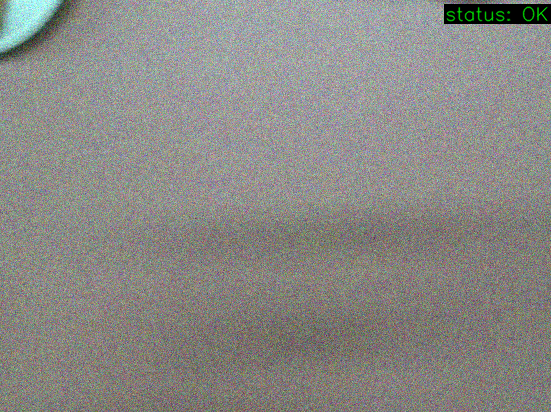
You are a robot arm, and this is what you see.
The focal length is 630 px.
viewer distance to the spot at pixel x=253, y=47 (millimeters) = 519
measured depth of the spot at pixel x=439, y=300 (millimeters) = 543
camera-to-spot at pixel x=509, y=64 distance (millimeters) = 507
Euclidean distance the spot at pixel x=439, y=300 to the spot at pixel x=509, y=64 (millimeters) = 205
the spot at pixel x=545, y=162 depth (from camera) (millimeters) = 517
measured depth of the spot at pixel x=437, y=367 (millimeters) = 554
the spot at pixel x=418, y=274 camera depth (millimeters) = 541
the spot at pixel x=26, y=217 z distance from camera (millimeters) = 554
